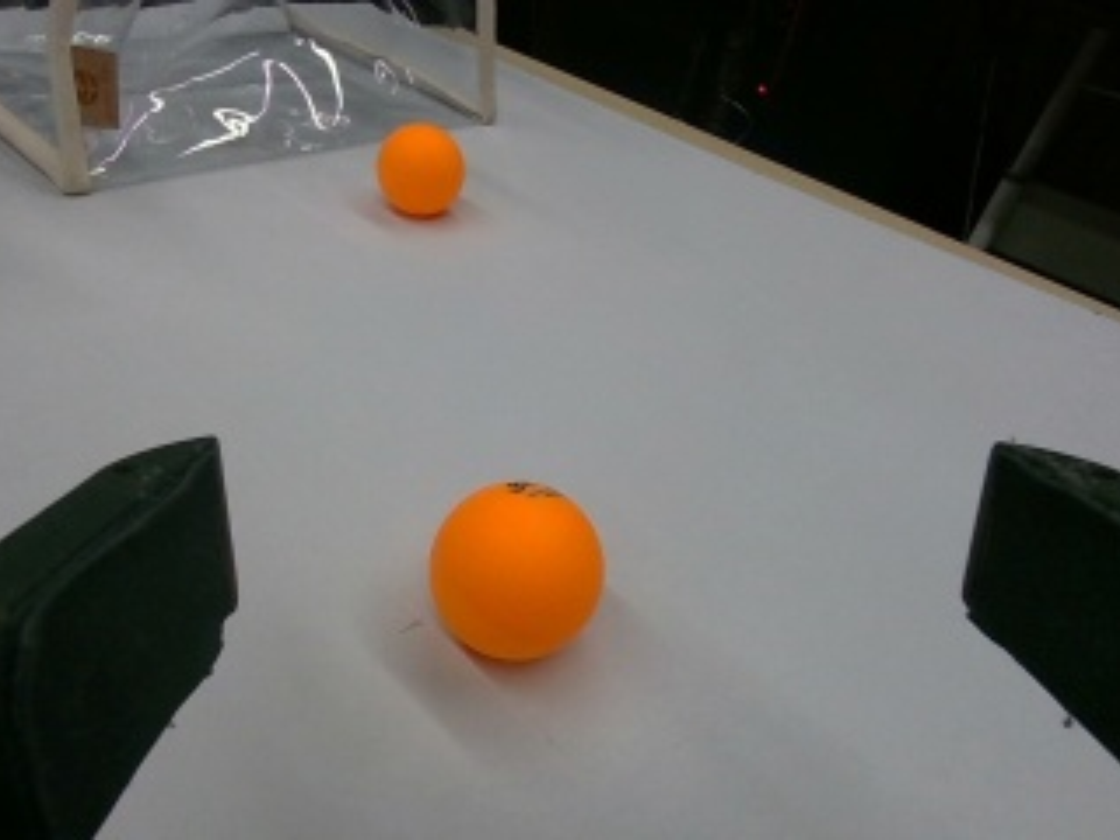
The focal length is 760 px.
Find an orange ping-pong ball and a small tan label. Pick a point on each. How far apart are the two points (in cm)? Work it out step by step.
Orange ping-pong ball: at (516, 551), depth ≈ 15.8 cm
Small tan label: at (96, 61), depth ≈ 31.5 cm
Offset in the image plane ≈ 25.1 cm
Depth offset = 31.5 − 15.8 = 15.7 cm
Distance = √(offset in the image plane² + depth offset²) = √(25.1² + 15.7²) = 29.6 cm
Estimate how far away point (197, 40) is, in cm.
50.3
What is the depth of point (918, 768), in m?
0.175
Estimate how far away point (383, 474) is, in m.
0.221
